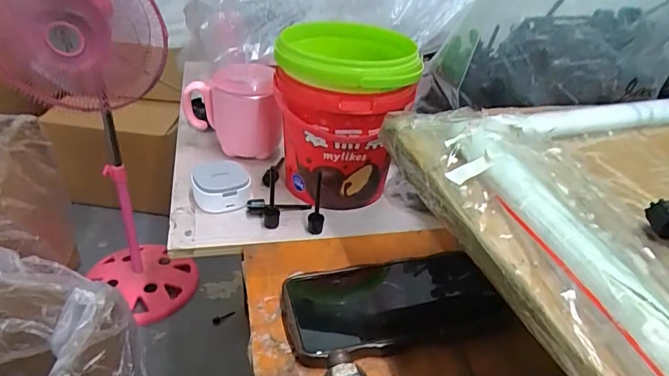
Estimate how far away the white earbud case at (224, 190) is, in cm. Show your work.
Endpoints: (191, 181), (251, 181)
True size: about 5.9 cm
Size in pixels = 251 - 191 = 60 px
Focal length: about 480 px
Distance from the camera = focal length * true size / size in pixels = 480 * 5.9 / 60 = 47.2 cm
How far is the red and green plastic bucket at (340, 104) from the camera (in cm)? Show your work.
Endpoints: (348, 22), (348, 209)
True size: about 18.5 cm
Size in pixels = 209 - 22 = 187 px
Distance from the camera = focal length * true size / size in pixels = 480 * 18.5 / 187 = 47.5 cm
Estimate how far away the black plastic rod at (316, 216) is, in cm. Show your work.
Endpoints: (321, 172), (310, 233)
True size: about 5.7 cm
Size in pixels = sqrt((321 - 310)^2 + (233 - 172)^2) = 62 px
Distance from the camera = focal length * true size / size in pixels = 480 * 5.7 / 62 = 44.1 cm
